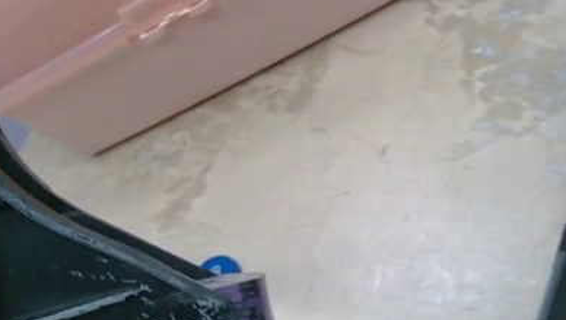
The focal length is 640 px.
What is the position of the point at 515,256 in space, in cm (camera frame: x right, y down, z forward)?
(14.7, 6.0, 38.2)

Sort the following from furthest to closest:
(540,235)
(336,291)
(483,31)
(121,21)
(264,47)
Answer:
(264,47) > (121,21) > (483,31) > (336,291) > (540,235)

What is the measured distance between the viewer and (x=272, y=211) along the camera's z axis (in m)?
0.513

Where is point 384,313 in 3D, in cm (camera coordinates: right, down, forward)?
(6.8, 10.2, 41.2)

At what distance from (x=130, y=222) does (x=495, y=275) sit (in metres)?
0.349

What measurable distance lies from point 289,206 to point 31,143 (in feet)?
1.281

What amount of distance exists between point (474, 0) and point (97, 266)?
0.405 meters

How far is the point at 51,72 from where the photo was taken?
1.861ft

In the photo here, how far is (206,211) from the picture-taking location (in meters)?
0.554

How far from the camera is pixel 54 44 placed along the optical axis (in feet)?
1.820

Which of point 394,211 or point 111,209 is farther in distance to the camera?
point 111,209

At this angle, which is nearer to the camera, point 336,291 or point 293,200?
point 336,291

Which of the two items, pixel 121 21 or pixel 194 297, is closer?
pixel 194 297

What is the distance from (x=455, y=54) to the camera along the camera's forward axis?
0.493 meters

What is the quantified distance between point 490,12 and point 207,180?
0.276 m

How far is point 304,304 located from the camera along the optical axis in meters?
0.450

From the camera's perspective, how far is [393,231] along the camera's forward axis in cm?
44.1

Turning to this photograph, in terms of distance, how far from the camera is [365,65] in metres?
0.541

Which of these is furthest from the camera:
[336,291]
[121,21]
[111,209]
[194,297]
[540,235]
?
[111,209]

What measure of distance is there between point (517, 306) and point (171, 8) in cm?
34.3

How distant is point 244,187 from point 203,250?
0.205 feet

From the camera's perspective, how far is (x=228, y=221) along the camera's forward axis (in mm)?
534

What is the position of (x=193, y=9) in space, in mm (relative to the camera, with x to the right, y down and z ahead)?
(-67, -115, 517)
